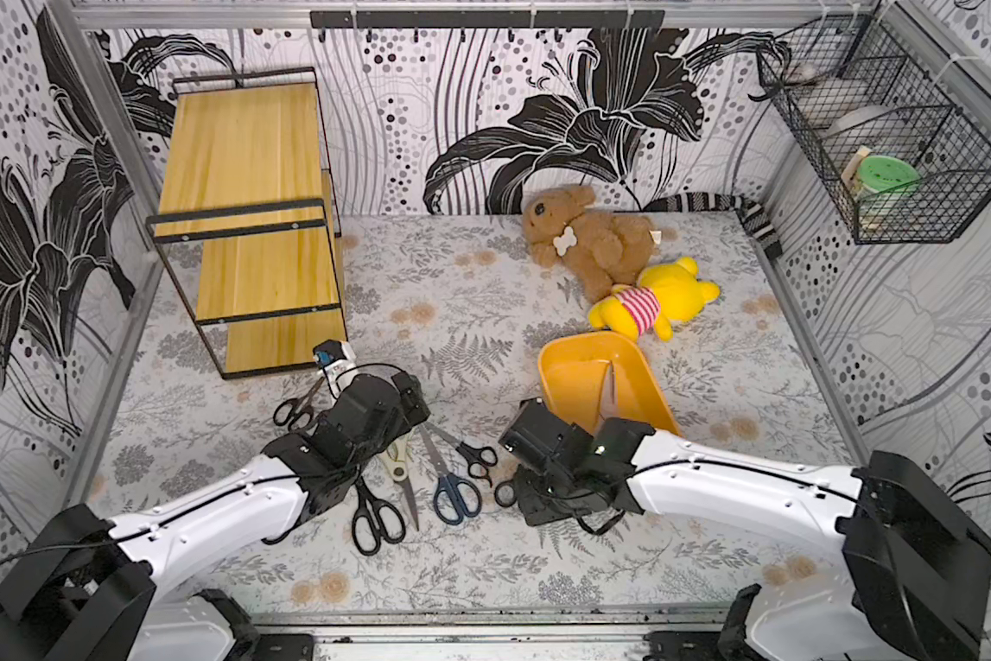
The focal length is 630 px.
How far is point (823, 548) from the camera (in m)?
0.46
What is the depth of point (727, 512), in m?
0.52
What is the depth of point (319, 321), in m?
1.07
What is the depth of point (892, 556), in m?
0.42
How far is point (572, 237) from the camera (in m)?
1.08
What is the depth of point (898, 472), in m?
0.46
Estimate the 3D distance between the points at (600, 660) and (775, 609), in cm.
24.2
